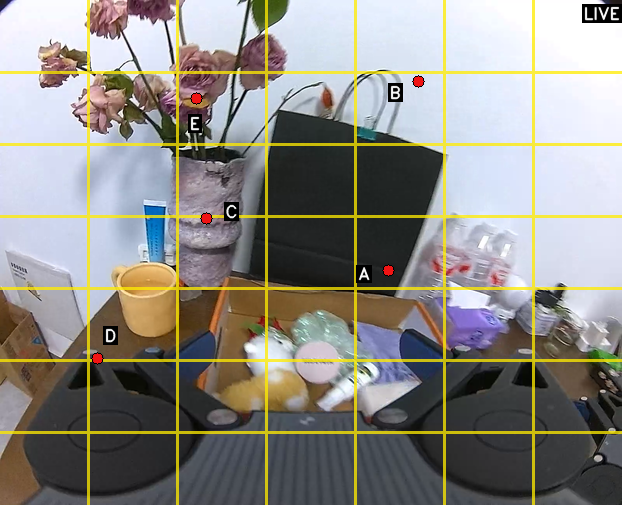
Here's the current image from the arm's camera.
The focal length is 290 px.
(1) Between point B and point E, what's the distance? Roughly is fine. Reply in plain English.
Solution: The distance separating point B and point E is roughly 376 mm.
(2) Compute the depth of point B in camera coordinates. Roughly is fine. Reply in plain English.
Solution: Point B lies at roughly 416 mm from the camera.
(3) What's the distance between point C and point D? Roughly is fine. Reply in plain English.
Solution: Measured point to point, point C and point D are 375 mm apart.
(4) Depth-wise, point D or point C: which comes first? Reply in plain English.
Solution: Between point C and point D, the nearer to the camera turns out to be point D.
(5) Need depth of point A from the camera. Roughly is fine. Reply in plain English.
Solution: The depth at point A is 456 mm.
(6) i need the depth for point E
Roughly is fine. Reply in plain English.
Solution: From the lens, point E is about 272 mm away.
